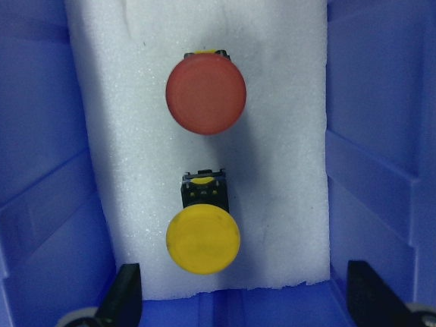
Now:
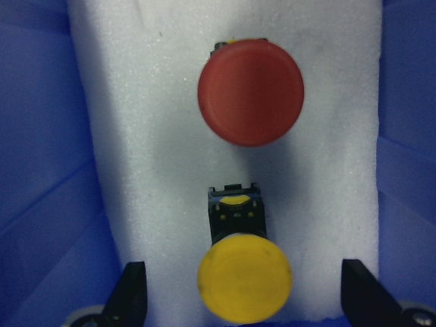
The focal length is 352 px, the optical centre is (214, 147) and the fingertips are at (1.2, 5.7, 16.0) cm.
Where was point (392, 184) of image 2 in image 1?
[337, 171]
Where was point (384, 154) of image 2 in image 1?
[331, 145]
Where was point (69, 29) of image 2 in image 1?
[69, 40]
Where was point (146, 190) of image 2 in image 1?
[133, 175]
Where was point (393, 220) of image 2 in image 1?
[339, 201]
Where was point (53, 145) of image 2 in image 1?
[55, 135]
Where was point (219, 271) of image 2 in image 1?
[182, 231]
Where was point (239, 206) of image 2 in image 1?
[205, 185]
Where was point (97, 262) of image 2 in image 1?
[91, 233]
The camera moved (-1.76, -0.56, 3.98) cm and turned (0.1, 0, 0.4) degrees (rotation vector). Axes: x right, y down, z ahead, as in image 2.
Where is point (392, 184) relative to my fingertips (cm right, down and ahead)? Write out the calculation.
Same point in image 1: (337, 171)
Lens distortion: small
Without the rotation = (337, 171) rotated by (-0.1, 0, -0.4) degrees = (337, 171)
Parallax in x = 337 − 392 = -55 px
Pixels from centre = 337 − 214 = 123 px
Depth = (focal length × move right − pixels from centre × move ahead) / parallax = (352 × (-1.76) − 123 × 3.98) / (-55) = (-619.52 − 489.54) / (-55) = -1109.06 / (-55) = 20.2 cm
Right of the camera = (x − centre x) × depth / focal length = (392 − 214) × 20.2 / 352 = 10.2 cm
Down from the camera = (y − centre y) × depth / focal length = (184 − 147) × 20.2 / 352 = 2.1 cm
Offset = (right, down, depth) − fingertips = (10.2, 2.1, 20.2) − (1.2, 5.7, 16.0) = (9.0, -3.6, 4.2) cm
Between the fingers? no
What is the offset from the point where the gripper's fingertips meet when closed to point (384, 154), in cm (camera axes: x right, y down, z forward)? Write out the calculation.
Same point in image 1: (331, 145)
Lens distortion: small
Without the rotation = (331, 145) rotated by (-0.1, 0, -0.4) degrees = (331, 145)
Parallax in x = 331 − 384 = -53 px
Pixels from centre = 331 − 214 = 117 px
Depth = (focal length × move right − pixels from centre × move ahead) / parallax = (352 × (-1.76) − 117 × 3.98) / (-53) = (-619.52 − 465.66) / (-53) = -1085.18 / (-53) = 20.5 cm
Right of the camera = (x − centre x) × depth / focal length = (384 − 214) × 20.5 / 352 = 9.9 cm
Down from the camera = (y − centre y) × depth / focal length = (154 − 147) × 20.5 / 352 = 0.4 cm
Offset = (right, down, depth) − fingertips = (9.9, 0.4, 20.5) − (1.2, 5.7, 16.0) = (8.7, -5.3, 4.5) cm
Between the fingers? no
